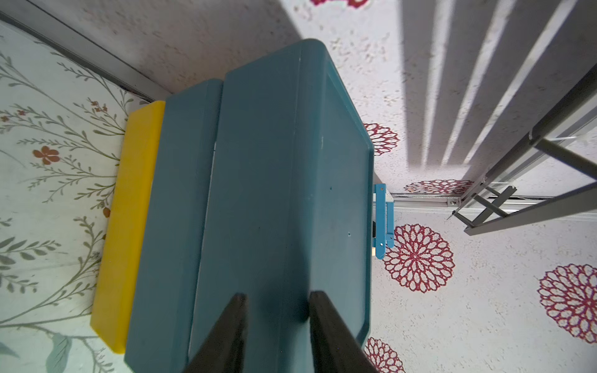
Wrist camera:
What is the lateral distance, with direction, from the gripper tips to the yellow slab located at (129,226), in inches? 5.0 inches to the left.
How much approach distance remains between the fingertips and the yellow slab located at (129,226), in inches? About 3.1 inches.
